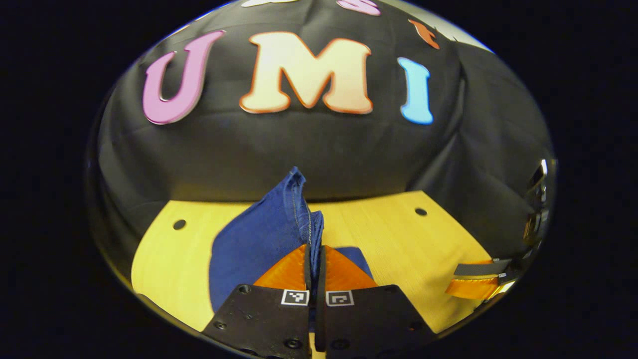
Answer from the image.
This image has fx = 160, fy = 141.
| camera depth of the booth wall at <319, 149> | 0.419 m |
| 3D distance between the booth wall at <319, 149> and the point at <395, 110> | 0.289 m |
| Euclidean the point at <418, 163>–the point at <185, 226> | 0.841 m |
| the point at <185, 226> camera distance | 0.324 m |
| the point at <395, 110> camera distance | 0.416 m |
| true distance the point at <272, 279> to the point at <201, 118> | 0.430 m |
| depth at the point at <418, 163> | 0.536 m |
